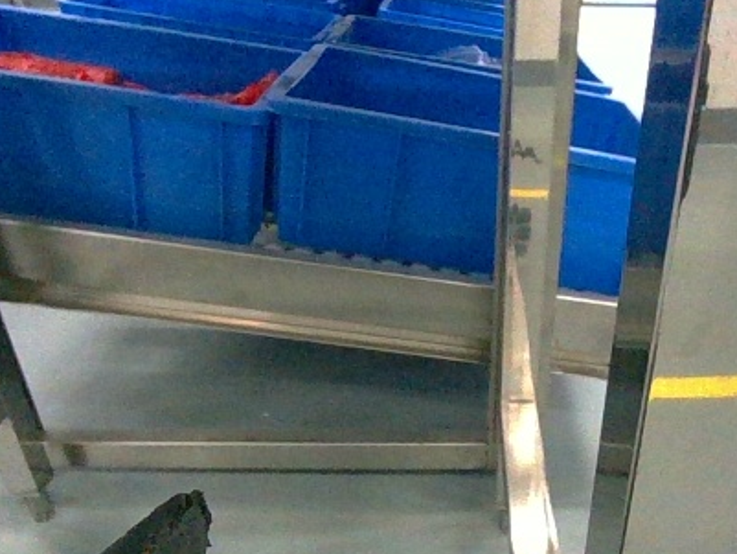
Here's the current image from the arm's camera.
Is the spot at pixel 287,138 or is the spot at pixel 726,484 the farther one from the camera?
spot at pixel 287,138
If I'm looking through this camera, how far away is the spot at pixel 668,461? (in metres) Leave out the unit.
0.186
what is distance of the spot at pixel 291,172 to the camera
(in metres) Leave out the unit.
0.847
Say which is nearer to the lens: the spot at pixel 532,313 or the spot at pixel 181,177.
spot at pixel 532,313
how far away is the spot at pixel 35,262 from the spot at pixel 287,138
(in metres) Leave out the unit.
0.327
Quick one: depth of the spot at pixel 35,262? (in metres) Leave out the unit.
0.882
